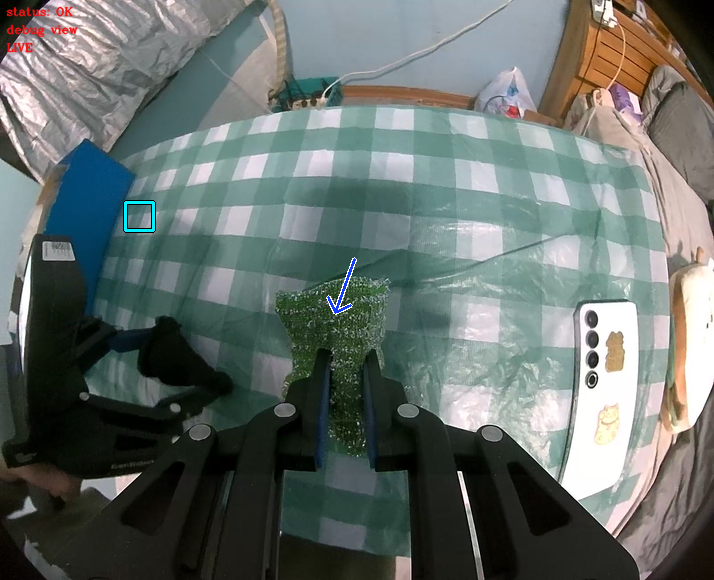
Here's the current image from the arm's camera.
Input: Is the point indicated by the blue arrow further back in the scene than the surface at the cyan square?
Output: no
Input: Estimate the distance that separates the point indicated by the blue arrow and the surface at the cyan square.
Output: 30.8 cm
